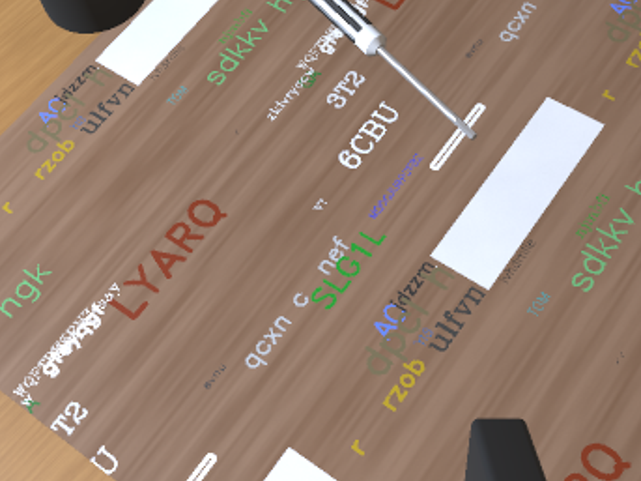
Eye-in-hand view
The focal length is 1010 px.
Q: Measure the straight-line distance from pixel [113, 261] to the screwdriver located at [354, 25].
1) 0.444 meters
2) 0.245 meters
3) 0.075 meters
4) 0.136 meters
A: 4) 0.136 meters
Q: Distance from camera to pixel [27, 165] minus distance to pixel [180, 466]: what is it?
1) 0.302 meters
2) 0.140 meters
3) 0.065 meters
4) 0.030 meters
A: 3) 0.065 meters
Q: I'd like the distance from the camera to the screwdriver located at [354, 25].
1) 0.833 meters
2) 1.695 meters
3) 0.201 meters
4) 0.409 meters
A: 4) 0.409 meters
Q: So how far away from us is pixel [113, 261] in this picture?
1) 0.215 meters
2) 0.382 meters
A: 2) 0.382 meters
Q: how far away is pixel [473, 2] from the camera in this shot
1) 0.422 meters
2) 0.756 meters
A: 1) 0.422 meters
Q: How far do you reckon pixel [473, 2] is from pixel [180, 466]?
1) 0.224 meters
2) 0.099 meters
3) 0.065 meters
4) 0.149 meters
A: 1) 0.224 meters
